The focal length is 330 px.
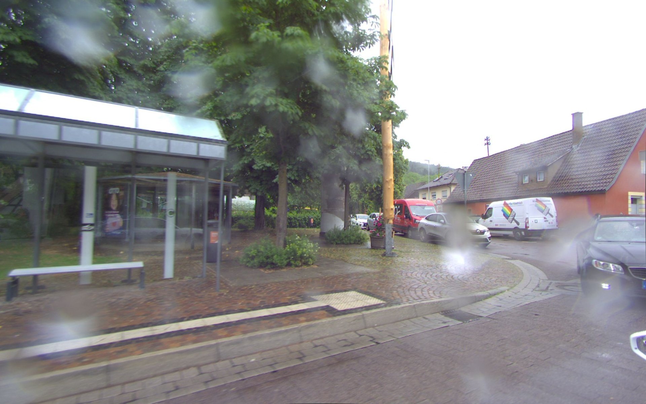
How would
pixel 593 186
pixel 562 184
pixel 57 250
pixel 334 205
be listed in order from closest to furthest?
1. pixel 57 250
2. pixel 334 205
3. pixel 593 186
4. pixel 562 184

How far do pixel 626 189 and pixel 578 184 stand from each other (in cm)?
239

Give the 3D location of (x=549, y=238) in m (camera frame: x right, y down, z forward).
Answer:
(12.77, 1.87, 18.87)

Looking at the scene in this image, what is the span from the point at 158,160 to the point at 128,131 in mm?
1759

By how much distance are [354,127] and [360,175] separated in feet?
25.8

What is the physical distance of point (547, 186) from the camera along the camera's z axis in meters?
23.7

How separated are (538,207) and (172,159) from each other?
20334 millimetres

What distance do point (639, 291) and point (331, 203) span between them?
13.2 meters

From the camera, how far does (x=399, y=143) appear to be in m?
15.4

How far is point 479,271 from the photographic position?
821 cm

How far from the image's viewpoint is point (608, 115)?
2322 centimetres

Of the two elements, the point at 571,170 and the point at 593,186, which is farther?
the point at 571,170

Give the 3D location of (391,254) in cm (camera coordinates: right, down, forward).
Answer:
(212, 153, 1065)

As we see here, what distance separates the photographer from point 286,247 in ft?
27.6

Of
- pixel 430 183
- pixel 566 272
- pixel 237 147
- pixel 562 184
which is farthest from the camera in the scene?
pixel 430 183

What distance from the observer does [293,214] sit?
87.2 ft

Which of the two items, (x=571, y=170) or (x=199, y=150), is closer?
(x=199, y=150)

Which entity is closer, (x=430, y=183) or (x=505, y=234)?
(x=505, y=234)

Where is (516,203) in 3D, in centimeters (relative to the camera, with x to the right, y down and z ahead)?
(1168, -5, 2025)

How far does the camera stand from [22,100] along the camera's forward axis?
465 centimetres

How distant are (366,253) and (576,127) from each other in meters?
23.3

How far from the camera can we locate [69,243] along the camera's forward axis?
11.6 metres

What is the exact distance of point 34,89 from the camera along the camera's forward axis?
16.6 ft
